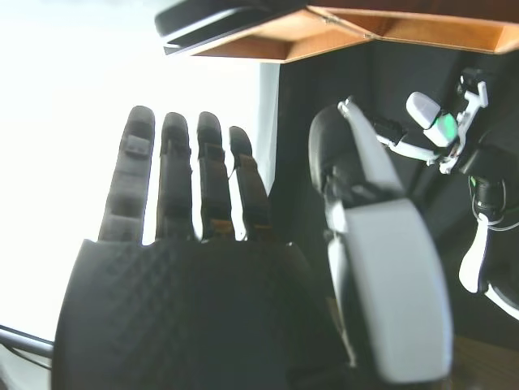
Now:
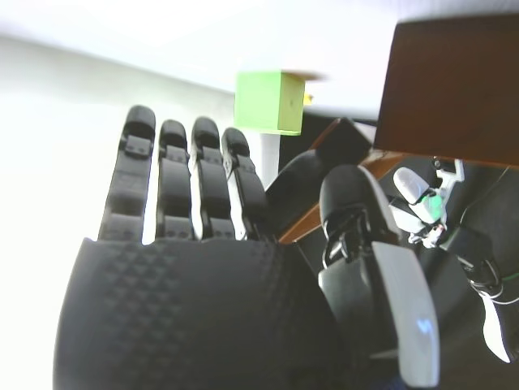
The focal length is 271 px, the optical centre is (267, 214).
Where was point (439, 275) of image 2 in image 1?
[437, 200]
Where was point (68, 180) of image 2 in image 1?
[56, 73]
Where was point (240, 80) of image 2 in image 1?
out of view
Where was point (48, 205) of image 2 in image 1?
[39, 99]
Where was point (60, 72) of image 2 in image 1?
out of view
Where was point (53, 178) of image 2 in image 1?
[40, 70]
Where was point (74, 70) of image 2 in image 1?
out of view
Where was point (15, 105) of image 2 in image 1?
out of view
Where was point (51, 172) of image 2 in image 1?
[37, 63]
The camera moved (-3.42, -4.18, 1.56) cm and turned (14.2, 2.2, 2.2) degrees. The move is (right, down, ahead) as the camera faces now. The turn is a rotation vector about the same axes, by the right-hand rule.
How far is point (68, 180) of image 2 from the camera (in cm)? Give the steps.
Match in image 1: (56, 73)
Lens distortion: too large to triangulate
Depth by eye ≈ 36.0 cm
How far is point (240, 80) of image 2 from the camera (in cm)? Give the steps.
Match in image 1: out of view, so can't triangulate
Depth by eye ≈ 31.2 cm
